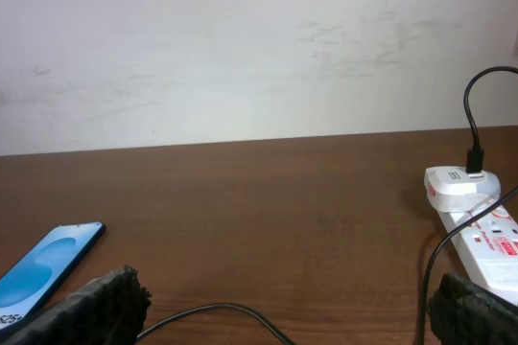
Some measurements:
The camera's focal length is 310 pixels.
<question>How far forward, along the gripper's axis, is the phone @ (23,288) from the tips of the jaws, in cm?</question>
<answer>17.2 centimetres</answer>
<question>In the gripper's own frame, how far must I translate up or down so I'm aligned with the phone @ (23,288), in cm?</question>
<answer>17.8 centimetres down</answer>
